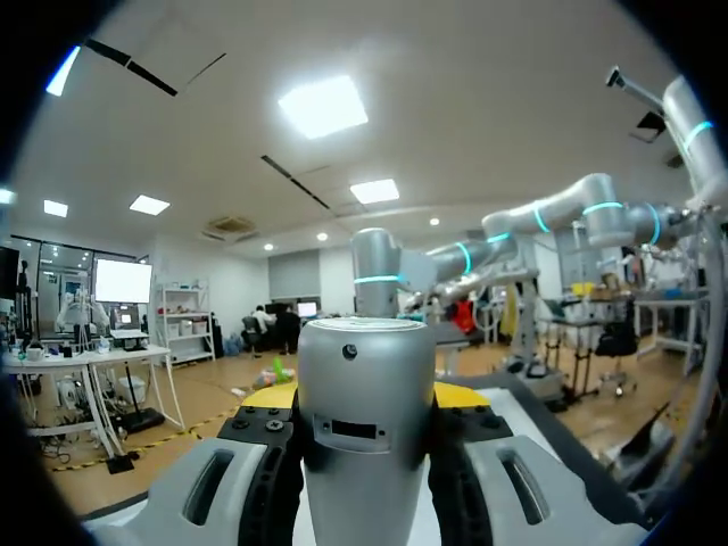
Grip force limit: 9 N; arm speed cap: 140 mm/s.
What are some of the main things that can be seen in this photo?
Robot arms, gripper, tables, shelves, ceiling lights, people
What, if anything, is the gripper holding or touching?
It appears to be holding a silver cylindrical object between its fingers.
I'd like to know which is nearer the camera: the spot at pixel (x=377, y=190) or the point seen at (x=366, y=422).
point seen at (x=366, y=422)
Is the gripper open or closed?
Its two fingers are apart, with a silver cylindrical object in the space between them.
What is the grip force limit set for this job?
9 N
